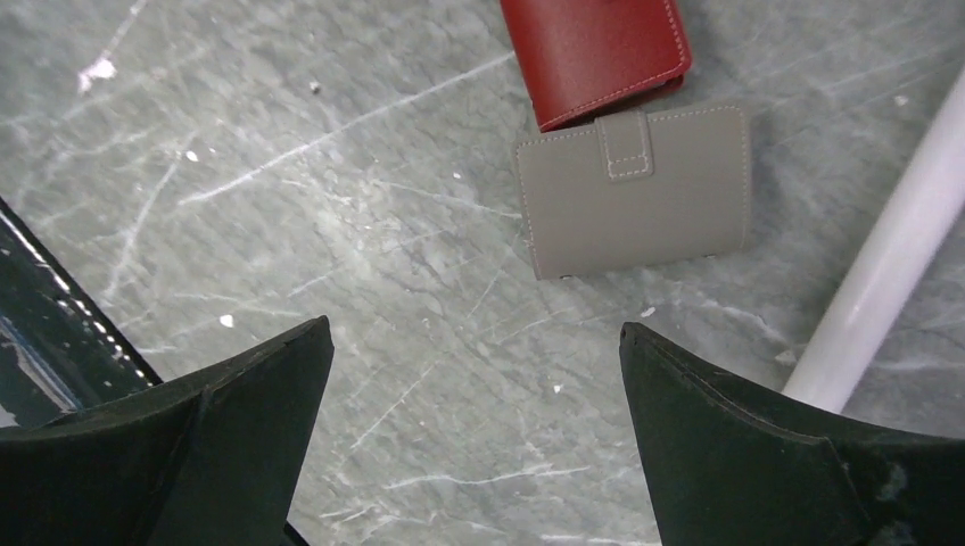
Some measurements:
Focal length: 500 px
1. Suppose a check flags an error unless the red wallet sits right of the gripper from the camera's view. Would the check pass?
yes
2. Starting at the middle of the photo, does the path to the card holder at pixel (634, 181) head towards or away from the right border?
towards
